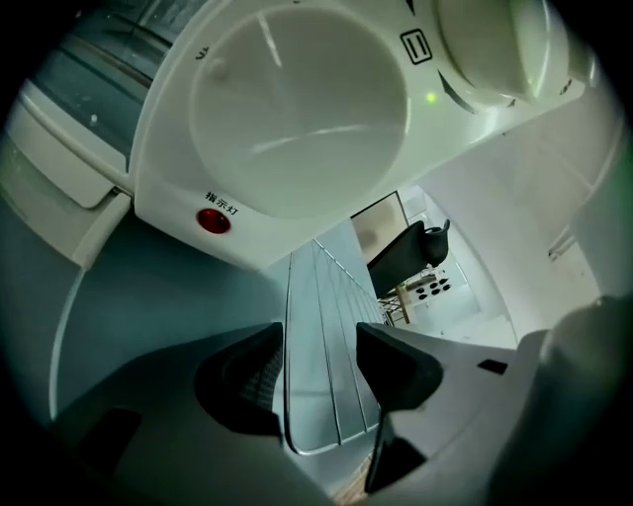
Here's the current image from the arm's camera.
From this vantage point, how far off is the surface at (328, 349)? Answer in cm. Seen from the camera, the surface at (328, 349) lies at a depth of 13.9 cm.
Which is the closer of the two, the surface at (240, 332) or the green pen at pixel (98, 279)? I can't find the green pen in this picture.
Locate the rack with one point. (318, 326)
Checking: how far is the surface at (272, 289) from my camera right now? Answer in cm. The camera's distance to the surface at (272, 289) comes out to 11.7 cm.
